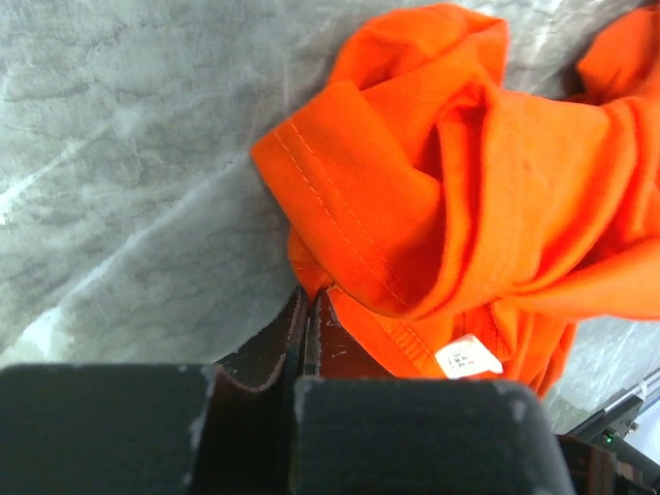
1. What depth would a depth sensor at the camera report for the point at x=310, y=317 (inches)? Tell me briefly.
That's 4.5 inches.
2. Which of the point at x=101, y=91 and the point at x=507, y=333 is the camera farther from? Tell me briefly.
The point at x=507, y=333.
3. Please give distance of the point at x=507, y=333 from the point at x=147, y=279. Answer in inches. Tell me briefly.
Looks like 6.5 inches.
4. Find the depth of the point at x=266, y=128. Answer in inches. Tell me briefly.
The camera is 5.0 inches from the point at x=266, y=128.
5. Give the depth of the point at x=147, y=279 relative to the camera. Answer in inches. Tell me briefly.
The depth is 4.9 inches.
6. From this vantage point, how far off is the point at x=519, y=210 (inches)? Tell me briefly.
The depth is 5.0 inches.
